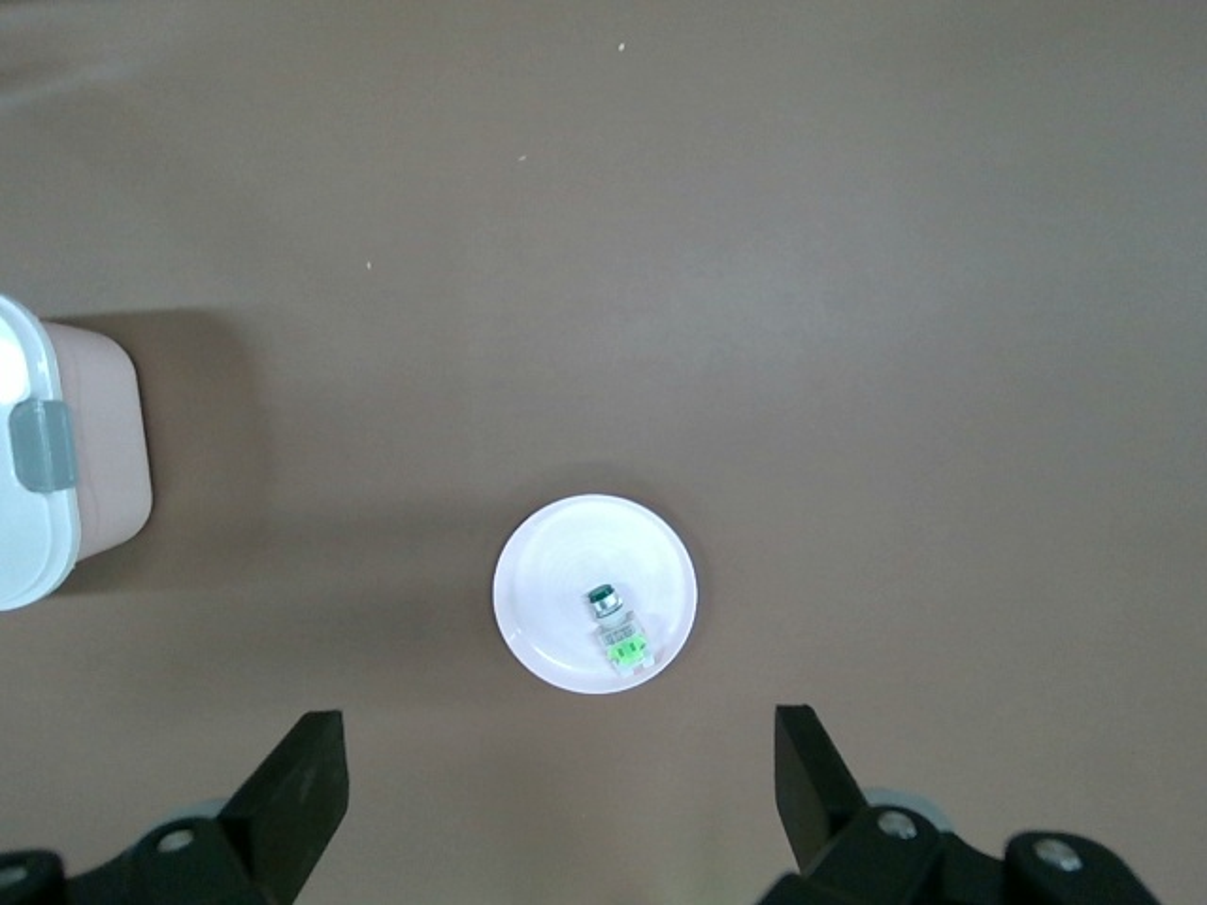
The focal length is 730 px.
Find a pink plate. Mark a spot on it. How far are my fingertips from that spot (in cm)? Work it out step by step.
Where the fingertips would meet: pixel (559, 721), depth ≈ 16.4 cm
Pink plate: pixel (549, 564), depth ≈ 67.0 cm
Forward = object depth - fingertip depth = 67.0 - 16.4 = 50.6 cm
Right of the fingertips ≈ -4.2 cm
Down from the fingertips ≈ 4.0 cm
Straight-line distance = √(forward² + right² + down²) = √(50.6² + (-4.2)² + 4.0²) = 50.9 cm
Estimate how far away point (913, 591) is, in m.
0.671
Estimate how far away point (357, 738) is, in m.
0.700
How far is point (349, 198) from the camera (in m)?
0.652
